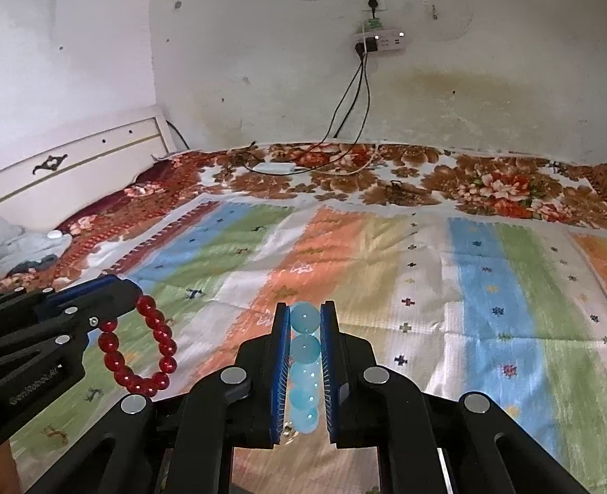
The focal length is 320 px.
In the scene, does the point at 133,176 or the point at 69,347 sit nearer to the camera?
the point at 69,347

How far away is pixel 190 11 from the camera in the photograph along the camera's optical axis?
1.050 m

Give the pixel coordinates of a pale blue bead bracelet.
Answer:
[304,367]

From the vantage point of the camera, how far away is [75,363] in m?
0.100

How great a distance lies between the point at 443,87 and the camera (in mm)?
916

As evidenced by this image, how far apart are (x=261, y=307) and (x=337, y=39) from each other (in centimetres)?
95.1

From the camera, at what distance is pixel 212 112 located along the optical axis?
124.2 centimetres

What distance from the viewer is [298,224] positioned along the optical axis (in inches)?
28.82

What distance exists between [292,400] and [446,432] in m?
0.065

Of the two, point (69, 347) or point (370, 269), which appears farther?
point (370, 269)

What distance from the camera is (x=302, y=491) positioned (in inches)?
8.99

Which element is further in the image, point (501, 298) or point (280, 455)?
point (501, 298)

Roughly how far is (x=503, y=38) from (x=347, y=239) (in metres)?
0.882

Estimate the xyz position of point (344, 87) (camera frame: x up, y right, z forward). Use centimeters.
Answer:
(55.7, 14.2, 103.1)

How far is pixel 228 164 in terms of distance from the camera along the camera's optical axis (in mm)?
1161

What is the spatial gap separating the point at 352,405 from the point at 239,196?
90.3 cm

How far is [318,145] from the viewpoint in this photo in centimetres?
114.6

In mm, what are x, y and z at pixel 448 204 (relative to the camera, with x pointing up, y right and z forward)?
(108, 379, 782)
